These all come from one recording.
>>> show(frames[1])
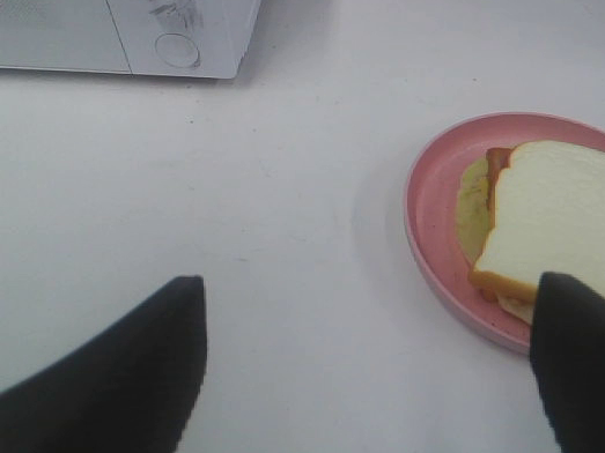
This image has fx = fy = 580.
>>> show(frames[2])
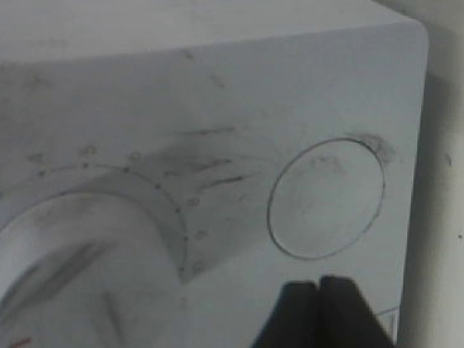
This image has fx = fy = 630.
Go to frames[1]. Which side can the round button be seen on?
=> Left
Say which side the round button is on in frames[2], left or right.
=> Right
